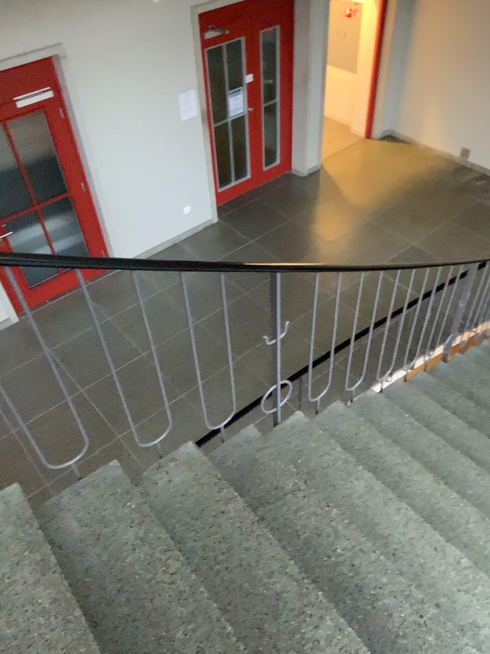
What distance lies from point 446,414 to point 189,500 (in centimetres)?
178

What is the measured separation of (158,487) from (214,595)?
409 mm

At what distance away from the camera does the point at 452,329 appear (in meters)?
3.48

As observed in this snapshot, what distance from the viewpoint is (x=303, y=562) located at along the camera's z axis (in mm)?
1886

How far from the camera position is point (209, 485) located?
1955mm

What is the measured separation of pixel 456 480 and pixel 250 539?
1.21 m

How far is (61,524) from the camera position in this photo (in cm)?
170

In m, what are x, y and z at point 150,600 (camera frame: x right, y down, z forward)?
(-0.26, 0.79, 1.52)

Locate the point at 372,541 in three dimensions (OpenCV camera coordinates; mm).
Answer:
(485, 834, 2031)

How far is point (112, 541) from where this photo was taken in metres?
1.65

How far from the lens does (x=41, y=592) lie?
1.40 m

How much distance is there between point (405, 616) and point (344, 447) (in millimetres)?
860

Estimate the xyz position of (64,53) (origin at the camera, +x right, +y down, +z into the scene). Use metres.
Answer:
(-1.57, -2.32, 4.69)

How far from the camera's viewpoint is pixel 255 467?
2.18m

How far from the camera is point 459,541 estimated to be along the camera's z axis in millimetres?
2148

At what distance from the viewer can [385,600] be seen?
1.81m
